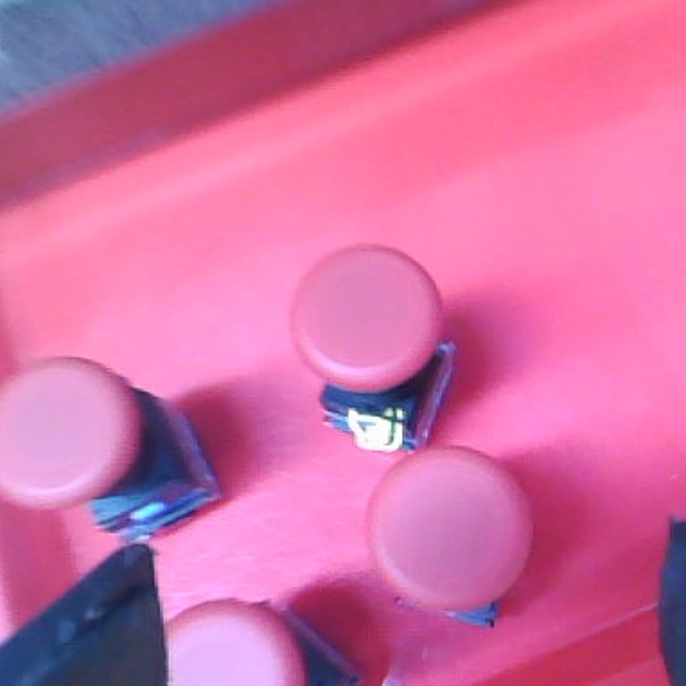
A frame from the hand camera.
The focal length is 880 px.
Lining up the fingers on the red tray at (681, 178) means moving them 9.0 centimeters right and 2.3 centimeters up.
For the fingertips to be even with the red tray, the arm must advance 20.7 centimeters.
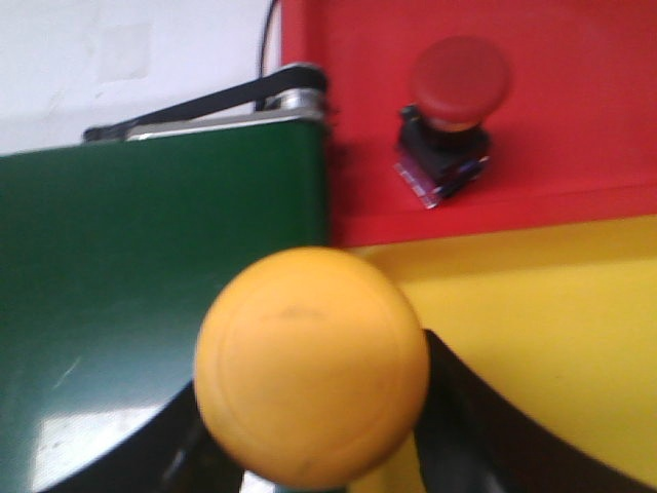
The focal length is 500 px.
Lining up the fingers on the red tray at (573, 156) means moving them 12.4 centimeters right and 1.6 centimeters up.
For the fingertips to be even with the red tray, the arm must advance 16.4 centimeters.
